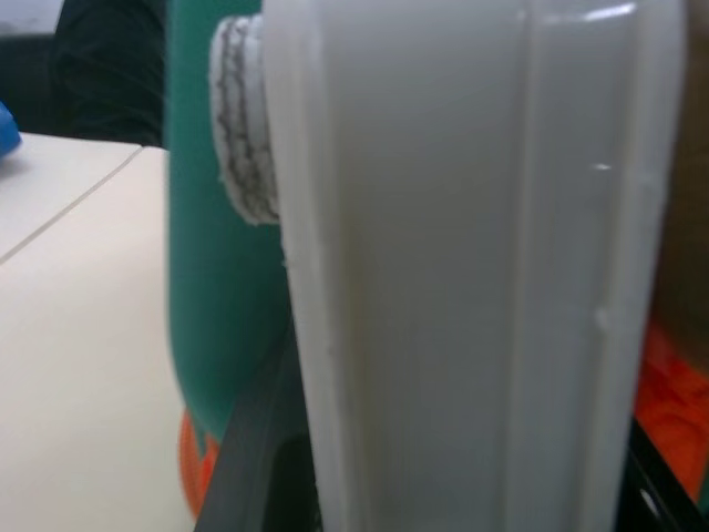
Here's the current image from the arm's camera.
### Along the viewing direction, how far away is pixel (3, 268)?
Around 32 cm.

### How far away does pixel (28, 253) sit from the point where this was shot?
It's about 34 cm away.

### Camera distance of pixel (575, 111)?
I'd estimate 5 cm.

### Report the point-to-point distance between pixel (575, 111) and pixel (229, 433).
6 cm or so.

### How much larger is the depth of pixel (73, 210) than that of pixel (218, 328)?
About 33 cm further away.

